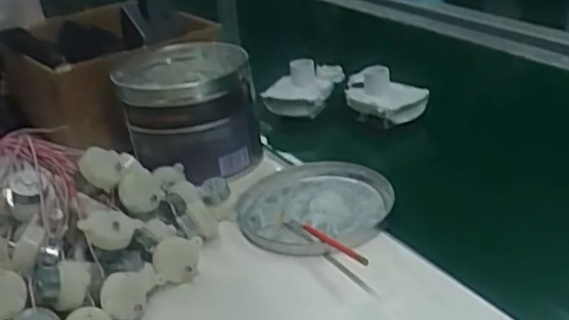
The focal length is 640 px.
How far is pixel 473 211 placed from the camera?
1171 mm

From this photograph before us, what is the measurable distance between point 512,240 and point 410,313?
2.613 feet

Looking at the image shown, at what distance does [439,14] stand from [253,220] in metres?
0.686

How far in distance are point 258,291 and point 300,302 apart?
0.134ft

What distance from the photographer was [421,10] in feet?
3.703

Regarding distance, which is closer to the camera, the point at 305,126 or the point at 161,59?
the point at 161,59

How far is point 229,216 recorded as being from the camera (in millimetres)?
550

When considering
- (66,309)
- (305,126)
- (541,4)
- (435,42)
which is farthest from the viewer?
(541,4)

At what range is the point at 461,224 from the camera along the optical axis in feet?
3.905

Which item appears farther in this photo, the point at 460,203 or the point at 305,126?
the point at 460,203

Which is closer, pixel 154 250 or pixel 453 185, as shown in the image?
pixel 154 250

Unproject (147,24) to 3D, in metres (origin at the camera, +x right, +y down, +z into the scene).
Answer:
(-0.144, -0.142, 0.698)

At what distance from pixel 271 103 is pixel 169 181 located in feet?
0.655

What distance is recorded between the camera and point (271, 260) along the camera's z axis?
0.497 metres

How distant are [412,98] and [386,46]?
52.2cm

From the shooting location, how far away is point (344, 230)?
1.680ft

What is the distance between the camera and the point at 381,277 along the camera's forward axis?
1.491 feet

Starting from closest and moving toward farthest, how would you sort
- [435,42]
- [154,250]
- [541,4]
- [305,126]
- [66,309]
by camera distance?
1. [66,309]
2. [154,250]
3. [305,126]
4. [435,42]
5. [541,4]

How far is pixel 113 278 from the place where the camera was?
43.3 cm

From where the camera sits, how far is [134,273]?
438 mm

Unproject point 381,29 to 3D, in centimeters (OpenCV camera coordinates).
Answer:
(17.8, -23.7, 118.0)

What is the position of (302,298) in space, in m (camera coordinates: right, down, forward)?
(0.013, 0.099, 0.454)

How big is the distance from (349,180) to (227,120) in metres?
0.124
